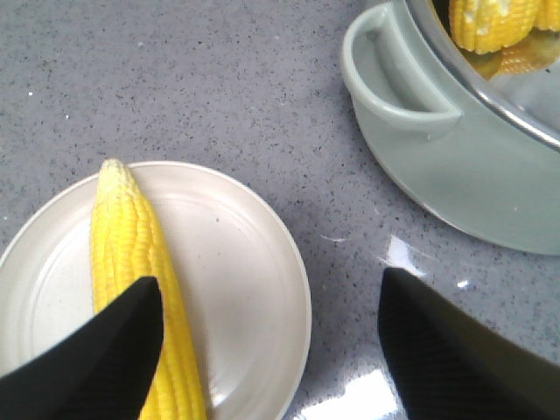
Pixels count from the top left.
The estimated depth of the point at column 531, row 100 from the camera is 31 centimetres.
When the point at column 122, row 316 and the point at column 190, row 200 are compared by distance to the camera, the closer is the point at column 122, row 316.
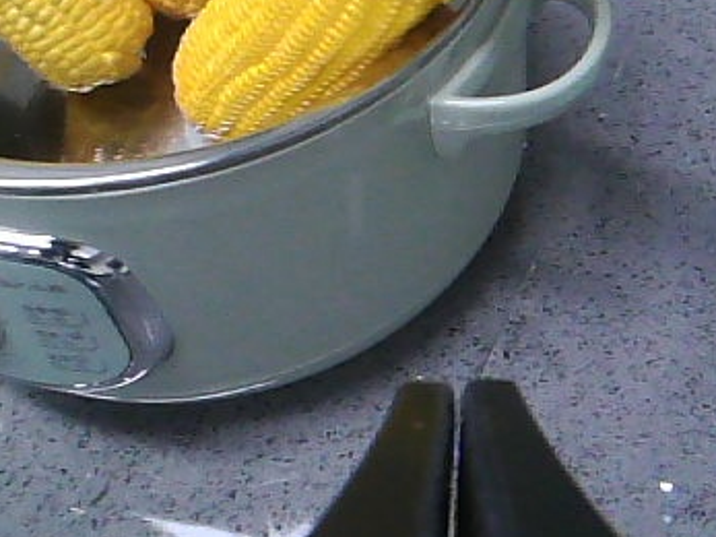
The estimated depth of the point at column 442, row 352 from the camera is 37 centimetres.
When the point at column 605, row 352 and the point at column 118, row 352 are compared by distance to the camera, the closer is the point at column 118, row 352.
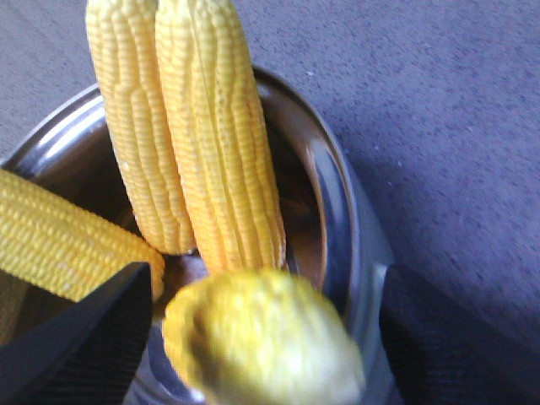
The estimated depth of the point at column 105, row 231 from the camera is 24 centimetres.
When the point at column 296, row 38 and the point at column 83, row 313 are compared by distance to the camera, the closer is the point at column 83, row 313.
